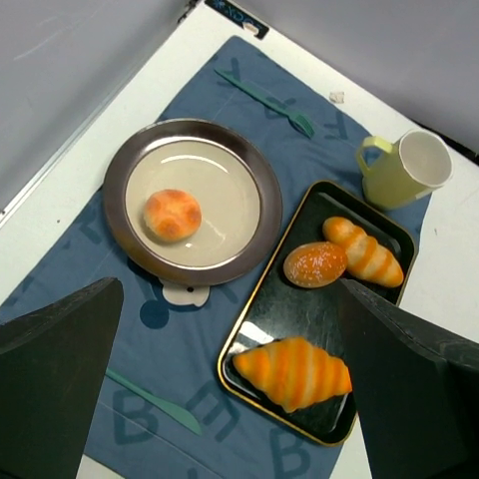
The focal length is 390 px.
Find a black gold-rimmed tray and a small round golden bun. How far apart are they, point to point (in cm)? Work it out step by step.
Black gold-rimmed tray: pixel (280, 311), depth ≈ 49.9 cm
Small round golden bun: pixel (172, 212), depth ≈ 45.6 cm
Difference across the image ≈ 18.0 cm
Depth difference = 49.9 - 45.6 = 4.3 cm
Total distance = √(difference across the image² + depth difference²) = √(18.0² + 4.3²) = 18.5 cm
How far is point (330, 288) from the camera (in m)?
0.53
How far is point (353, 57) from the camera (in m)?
0.64
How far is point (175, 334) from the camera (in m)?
0.46
